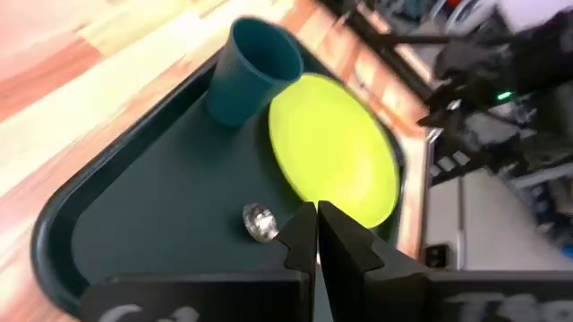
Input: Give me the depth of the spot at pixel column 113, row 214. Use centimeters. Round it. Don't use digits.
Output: twenty-four centimetres
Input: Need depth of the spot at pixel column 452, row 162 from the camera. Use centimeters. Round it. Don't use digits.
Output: eighty-three centimetres
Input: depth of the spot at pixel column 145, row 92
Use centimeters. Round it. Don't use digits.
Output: thirty-one centimetres
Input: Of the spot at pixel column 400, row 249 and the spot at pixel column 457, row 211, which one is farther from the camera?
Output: the spot at pixel column 457, row 211
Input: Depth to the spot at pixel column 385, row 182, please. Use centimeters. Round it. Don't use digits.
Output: forty-seven centimetres
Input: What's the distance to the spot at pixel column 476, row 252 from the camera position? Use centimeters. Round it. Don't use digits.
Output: two hundred sixty-three centimetres
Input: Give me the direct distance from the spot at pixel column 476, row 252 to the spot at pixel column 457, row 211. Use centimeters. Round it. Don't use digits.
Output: forty centimetres
